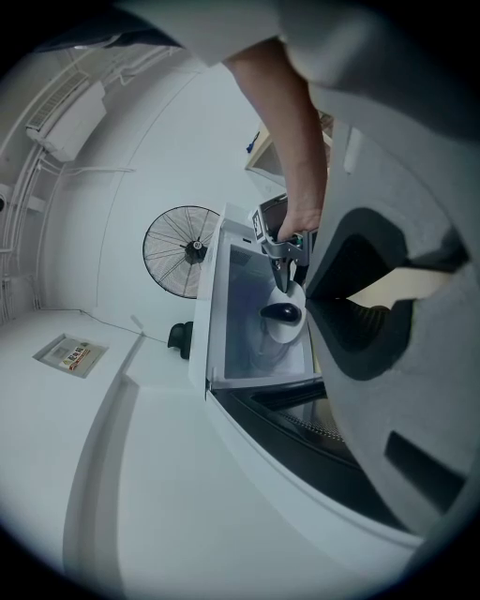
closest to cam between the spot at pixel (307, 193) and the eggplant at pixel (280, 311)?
spot at pixel (307, 193)
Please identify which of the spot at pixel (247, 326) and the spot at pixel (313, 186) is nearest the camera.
spot at pixel (313, 186)
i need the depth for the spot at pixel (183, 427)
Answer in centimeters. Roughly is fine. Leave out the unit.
71
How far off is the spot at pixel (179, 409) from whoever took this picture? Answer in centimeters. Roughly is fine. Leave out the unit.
85
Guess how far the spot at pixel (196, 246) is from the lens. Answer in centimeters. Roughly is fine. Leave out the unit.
109
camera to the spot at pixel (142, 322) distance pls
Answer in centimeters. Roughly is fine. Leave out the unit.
148
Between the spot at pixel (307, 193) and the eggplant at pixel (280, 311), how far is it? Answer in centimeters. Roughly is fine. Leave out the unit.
23
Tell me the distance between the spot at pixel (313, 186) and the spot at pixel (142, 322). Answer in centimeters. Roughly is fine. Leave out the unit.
186
